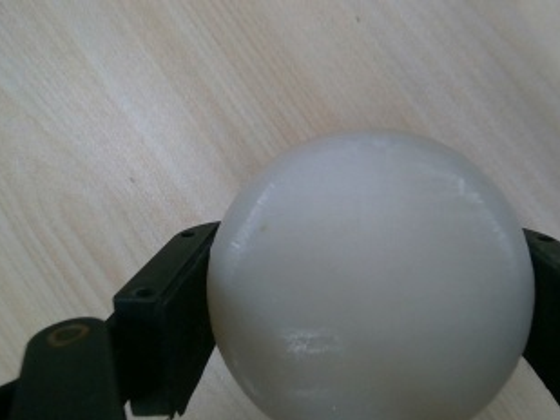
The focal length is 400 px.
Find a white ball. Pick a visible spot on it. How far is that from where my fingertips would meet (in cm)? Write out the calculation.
Where the fingertips would meet: pixel (351, 240), depth ≈ 11.2 cm
White ball: pixel (372, 279), depth ≈ 7.2 cm
Ahead = object depth − fingertip depth = 7.2 − 11.2 = -4.0 cm
Right of the fingertips ≈ 0.1 cm
Down from the fingertips ≈ 0.5 cm
Distance = √(ahead² + right² + down²) = √((-4.0)² + 0.1² + 0.5²) = 4.0 cm
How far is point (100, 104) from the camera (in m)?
0.13
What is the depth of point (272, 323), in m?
0.07
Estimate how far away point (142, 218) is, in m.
0.14
